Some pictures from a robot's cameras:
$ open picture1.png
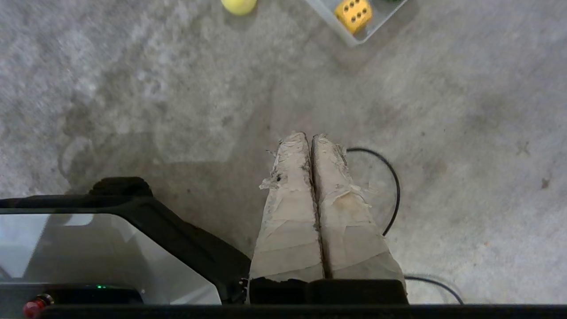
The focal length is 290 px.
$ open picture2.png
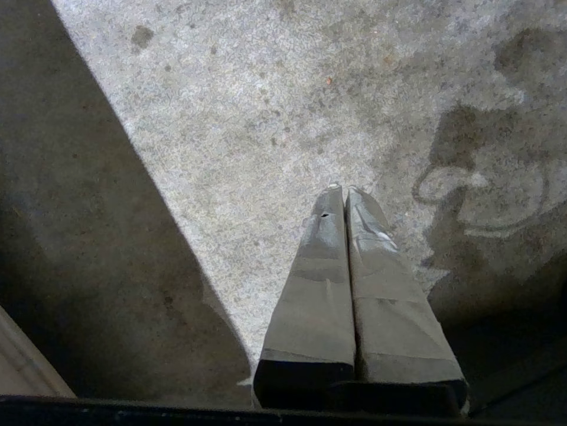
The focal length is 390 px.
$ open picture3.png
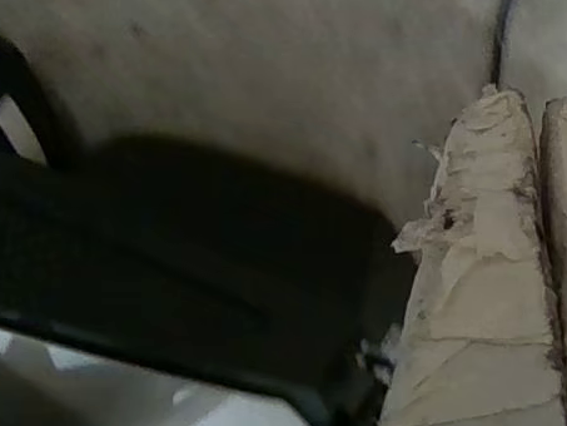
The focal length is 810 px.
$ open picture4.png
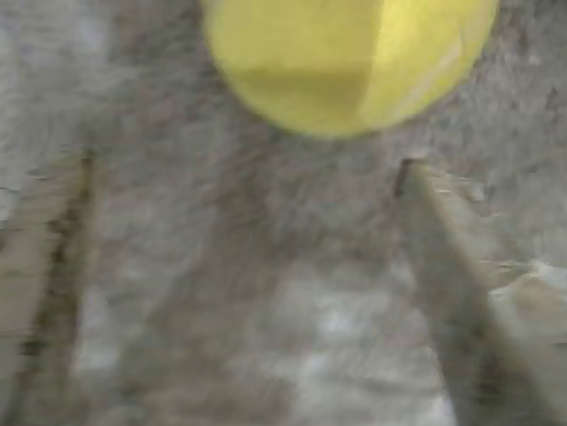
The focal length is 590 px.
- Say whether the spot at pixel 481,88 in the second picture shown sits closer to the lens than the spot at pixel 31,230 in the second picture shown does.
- Yep.
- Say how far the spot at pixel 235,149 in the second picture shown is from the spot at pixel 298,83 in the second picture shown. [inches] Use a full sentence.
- In the real scene, the spot at pixel 235,149 in the second picture shown and the spot at pixel 298,83 in the second picture shown are separated by 4.0 in, point to point.
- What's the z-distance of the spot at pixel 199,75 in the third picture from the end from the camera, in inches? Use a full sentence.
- The spot at pixel 199,75 in the third picture from the end has a depth from the camera of 16.4 in.
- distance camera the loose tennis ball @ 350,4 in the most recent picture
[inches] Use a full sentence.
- The z-distance from the camera to the loose tennis ball @ 350,4 in the most recent picture is 4.9 in.
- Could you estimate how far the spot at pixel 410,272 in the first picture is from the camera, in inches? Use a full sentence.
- The z-distance from the camera to the spot at pixel 410,272 in the first picture is 23.6 in.
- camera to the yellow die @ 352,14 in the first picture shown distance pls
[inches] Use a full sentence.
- The image puts the yellow die @ 352,14 in the first picture shown at a depth of 18.8 in.
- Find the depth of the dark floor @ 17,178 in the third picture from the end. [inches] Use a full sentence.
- The dark floor @ 17,178 in the third picture from the end has a depth from the camera of 19.4 in.
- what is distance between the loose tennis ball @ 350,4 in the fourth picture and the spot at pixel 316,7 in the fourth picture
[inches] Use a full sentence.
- The Euclidean distance from the loose tennis ball @ 350,4 in the fourth picture to the spot at pixel 316,7 in the fourth picture measures 0.3 in.
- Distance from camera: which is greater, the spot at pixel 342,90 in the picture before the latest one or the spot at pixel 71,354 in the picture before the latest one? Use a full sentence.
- Between the spot at pixel 342,90 in the picture before the latest one and the spot at pixel 71,354 in the picture before the latest one, the greater distance from the camera belongs to the spot at pixel 342,90 in the picture before the latest one.
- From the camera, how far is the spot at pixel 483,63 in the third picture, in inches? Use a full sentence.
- The distance between the lens and the spot at pixel 483,63 in the third picture is 18.6 in.
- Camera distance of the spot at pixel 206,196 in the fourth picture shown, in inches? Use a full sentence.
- The spot at pixel 206,196 in the fourth picture shown sits 9.0 in from the camera.
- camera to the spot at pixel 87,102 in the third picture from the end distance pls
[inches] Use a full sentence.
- The estimated depth of the spot at pixel 87,102 in the third picture from the end from the camera is 17.5 in.
